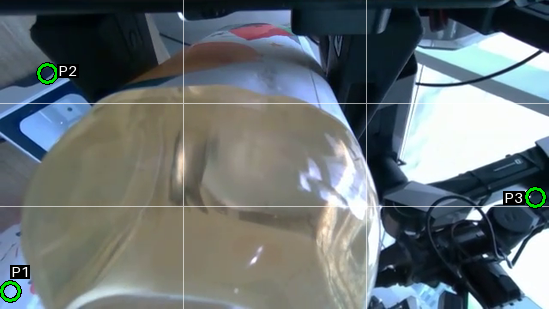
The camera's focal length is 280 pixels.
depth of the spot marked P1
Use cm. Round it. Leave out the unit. 32
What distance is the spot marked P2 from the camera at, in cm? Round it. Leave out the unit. 30
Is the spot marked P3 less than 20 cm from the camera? no
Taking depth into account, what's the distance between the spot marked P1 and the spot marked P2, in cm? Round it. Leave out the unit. 26
